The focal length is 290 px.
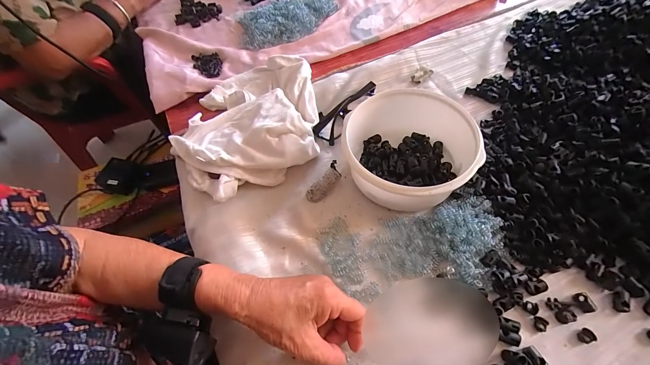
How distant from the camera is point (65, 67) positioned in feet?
1.810

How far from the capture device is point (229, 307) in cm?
25.7

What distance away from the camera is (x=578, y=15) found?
0.502 metres

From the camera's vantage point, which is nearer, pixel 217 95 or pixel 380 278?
pixel 380 278

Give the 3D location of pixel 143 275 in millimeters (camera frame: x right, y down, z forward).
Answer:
(-171, 88, 272)

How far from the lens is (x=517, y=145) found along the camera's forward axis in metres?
0.388

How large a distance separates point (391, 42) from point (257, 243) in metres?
0.474

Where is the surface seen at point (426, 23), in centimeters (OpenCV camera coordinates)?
(21.2, -33.3, 60.5)

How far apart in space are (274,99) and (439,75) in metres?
0.292

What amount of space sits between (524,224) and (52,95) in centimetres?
93.1

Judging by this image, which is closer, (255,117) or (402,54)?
(255,117)

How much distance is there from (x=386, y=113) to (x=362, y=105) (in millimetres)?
43

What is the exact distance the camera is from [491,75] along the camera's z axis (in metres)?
0.491

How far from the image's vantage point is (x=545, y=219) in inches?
13.11

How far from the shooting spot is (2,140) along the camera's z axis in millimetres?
650

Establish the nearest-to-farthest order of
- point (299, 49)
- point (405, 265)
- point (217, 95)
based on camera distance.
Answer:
1. point (405, 265)
2. point (217, 95)
3. point (299, 49)

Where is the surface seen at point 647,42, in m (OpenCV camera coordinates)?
(0.457, -0.199, 0.410)

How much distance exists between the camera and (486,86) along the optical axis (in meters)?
0.466

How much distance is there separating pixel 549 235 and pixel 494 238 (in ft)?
0.188

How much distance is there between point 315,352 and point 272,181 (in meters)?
0.225

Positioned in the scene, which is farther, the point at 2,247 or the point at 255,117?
the point at 255,117

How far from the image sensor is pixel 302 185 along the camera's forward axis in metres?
0.410

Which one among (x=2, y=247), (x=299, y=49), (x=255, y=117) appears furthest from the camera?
(x=299, y=49)
